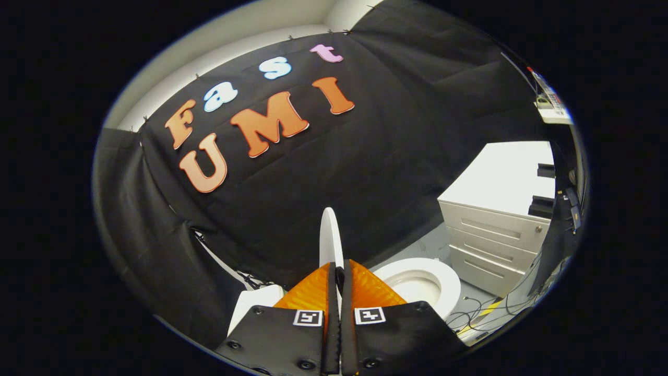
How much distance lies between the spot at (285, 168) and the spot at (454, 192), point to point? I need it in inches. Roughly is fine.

33 inches

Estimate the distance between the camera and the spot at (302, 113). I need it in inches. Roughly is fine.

35 inches

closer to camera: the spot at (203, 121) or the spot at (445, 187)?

The spot at (203, 121)

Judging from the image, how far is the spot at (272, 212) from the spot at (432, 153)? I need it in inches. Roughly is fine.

48 inches

